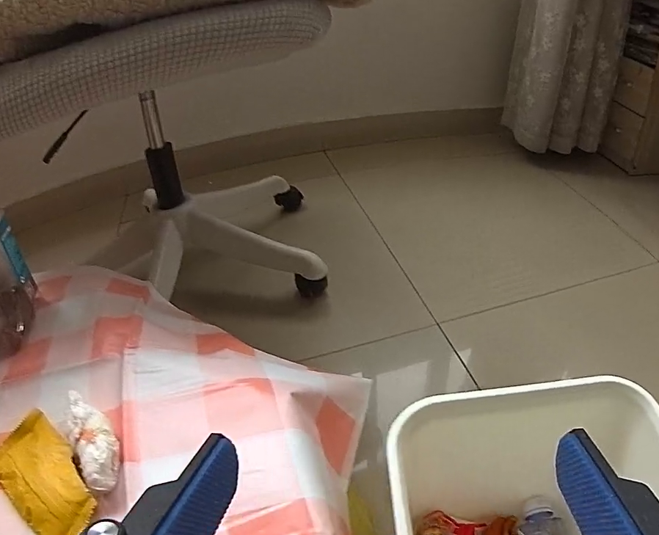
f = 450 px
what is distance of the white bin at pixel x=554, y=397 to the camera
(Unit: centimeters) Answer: 31.0
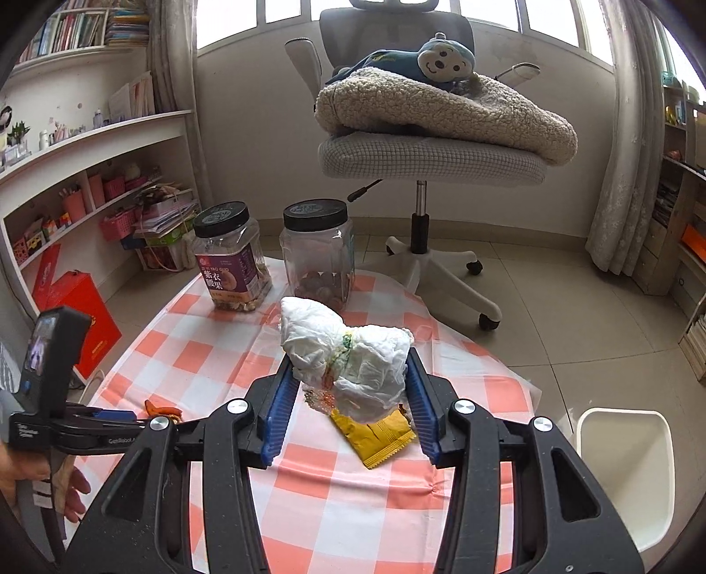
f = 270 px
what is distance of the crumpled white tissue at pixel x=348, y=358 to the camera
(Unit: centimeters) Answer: 10.4
